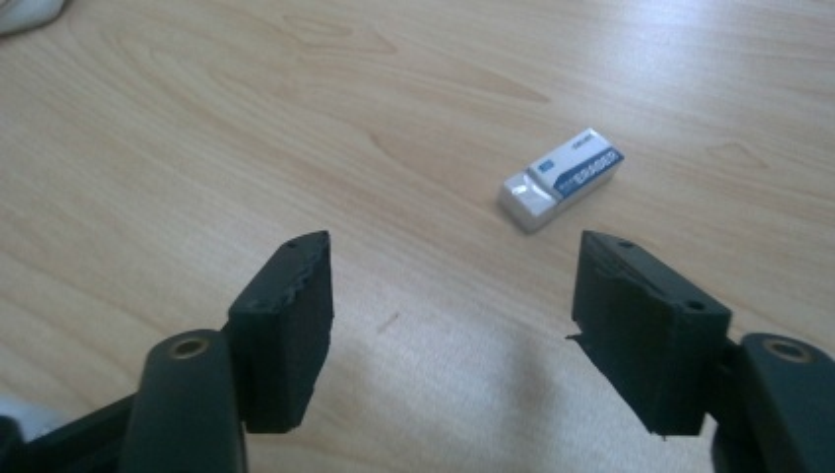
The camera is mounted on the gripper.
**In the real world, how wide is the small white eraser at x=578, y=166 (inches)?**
Somewhere near 0.7 inches.

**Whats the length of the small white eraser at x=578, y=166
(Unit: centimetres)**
4.4 centimetres.

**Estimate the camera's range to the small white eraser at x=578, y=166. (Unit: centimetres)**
Roughly 14.6 centimetres from the viewpoint.

